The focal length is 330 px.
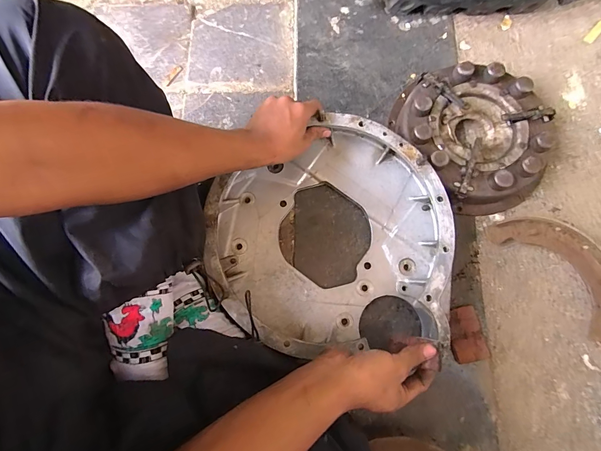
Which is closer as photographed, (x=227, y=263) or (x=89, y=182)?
(x=89, y=182)

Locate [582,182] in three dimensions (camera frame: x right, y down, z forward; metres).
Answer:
(0.464, -0.071, 0.542)

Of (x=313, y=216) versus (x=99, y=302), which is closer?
(x=99, y=302)

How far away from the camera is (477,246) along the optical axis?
1.715 ft

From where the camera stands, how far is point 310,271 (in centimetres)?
52.1

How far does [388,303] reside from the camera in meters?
0.506

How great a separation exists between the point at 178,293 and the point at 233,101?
1.172 feet

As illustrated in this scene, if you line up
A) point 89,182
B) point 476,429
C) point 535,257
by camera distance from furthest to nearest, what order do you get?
point 535,257
point 476,429
point 89,182

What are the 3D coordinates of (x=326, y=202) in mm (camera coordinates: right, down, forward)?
(43, -37, 541)

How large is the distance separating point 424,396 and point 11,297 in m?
0.525

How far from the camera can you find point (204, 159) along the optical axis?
352 mm

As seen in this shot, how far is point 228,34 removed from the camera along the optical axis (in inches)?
24.88

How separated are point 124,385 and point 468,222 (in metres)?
0.527

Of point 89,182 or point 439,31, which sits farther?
point 439,31

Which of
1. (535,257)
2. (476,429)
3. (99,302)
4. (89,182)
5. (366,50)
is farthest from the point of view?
(366,50)

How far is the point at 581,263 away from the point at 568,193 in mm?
120

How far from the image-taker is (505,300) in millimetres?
503

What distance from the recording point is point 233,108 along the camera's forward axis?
0.593 meters

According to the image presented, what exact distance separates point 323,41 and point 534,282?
1.788ft

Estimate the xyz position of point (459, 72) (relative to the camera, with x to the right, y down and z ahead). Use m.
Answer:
(0.256, -0.247, 0.530)

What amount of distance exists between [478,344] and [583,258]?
0.667ft

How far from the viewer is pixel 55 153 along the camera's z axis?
24.3 centimetres

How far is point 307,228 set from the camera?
536mm
